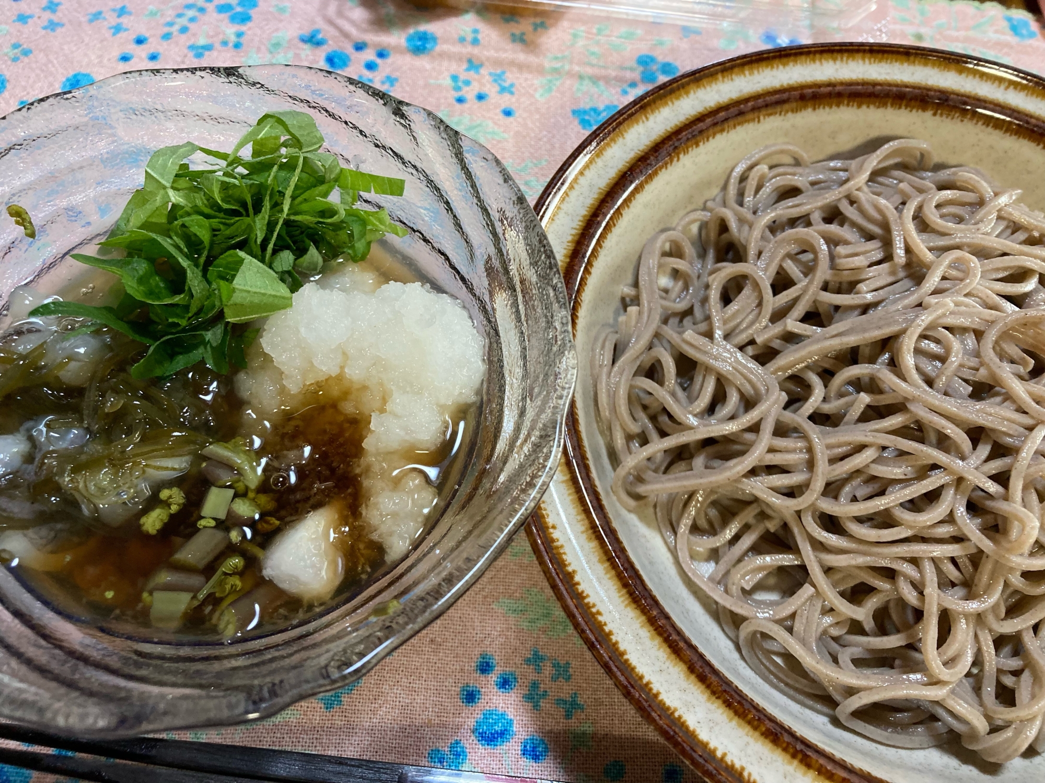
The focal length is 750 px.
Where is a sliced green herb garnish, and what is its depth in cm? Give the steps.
Location: (227, 240)
Edges: (35, 315), (390, 177)
Apparent size = sqrt((390 - 35)**2 + (315 - 177)**2) = 381 px
Real size ~ 8.3 cm
Depth = focal length * real size / apparent size = 750 * 8.3 / 381 = 16.3 cm
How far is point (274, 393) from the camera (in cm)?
16.8
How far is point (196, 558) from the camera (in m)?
0.16
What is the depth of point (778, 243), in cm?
22.6
